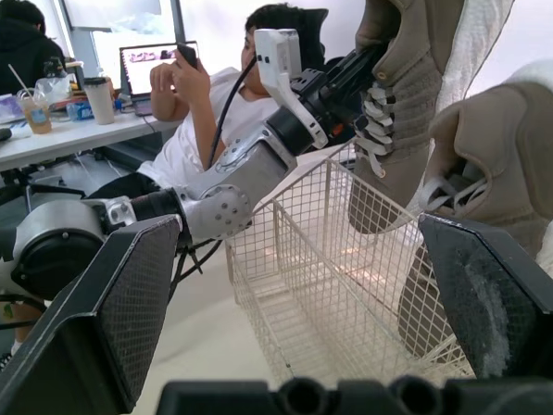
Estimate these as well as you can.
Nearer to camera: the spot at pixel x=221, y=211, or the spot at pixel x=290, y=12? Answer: I'd say the spot at pixel x=221, y=211.
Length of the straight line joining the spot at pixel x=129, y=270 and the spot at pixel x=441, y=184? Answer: The distance is about 9.6 in.
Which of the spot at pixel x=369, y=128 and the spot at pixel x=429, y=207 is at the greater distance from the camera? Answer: The spot at pixel x=369, y=128 is the farther one.
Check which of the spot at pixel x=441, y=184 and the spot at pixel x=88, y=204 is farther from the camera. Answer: The spot at pixel x=88, y=204 is further away.
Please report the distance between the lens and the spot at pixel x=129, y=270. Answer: Around 2.8 in.
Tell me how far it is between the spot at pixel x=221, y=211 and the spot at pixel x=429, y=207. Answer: Best guess: 6.9 in.
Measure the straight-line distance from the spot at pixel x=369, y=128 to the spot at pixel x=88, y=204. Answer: Roughly 10.3 in in a straight line.
